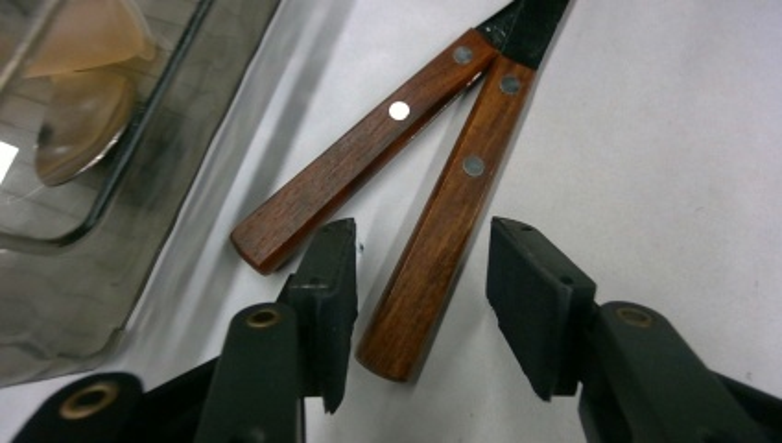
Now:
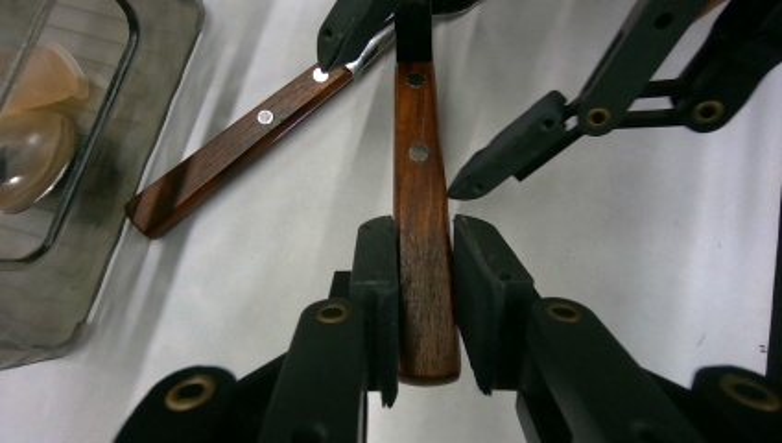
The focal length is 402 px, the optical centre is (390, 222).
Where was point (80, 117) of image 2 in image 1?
[141, 81]
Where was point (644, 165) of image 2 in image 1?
out of view
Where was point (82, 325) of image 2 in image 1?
[119, 332]
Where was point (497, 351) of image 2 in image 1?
on the gripper
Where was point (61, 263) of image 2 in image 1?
[103, 250]
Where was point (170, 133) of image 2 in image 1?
[242, 107]
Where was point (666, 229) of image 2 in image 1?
out of view
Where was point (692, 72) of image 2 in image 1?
moved
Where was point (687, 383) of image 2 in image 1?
out of view
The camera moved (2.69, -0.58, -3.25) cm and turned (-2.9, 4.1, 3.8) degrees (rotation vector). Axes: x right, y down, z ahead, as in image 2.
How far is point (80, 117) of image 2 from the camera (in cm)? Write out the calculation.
Match in image 1: (141, 81)
Lens distortion: small
With the camera's turn undone = (141, 81) rotated by (2.9, -4.1, -3.8) degrees = (84, 69)
Parallax in y = 69 − 117 = -48 px
Pixels from centre = 69 − 222 = -153 px
Depth = (focal length × move down − pixels from centre × move ahead) ÷ parallax = (402 × (-0.58) − (-153) × (-3.25)) ÷ (-48) = (-233.16 − 497.25) ÷ (-48) = -730.41 ÷ (-48) = 15.2 cm
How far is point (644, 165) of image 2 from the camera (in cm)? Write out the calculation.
Match in image 1: out of view, so can't triangulate
Depth ≈ 16.0 cm
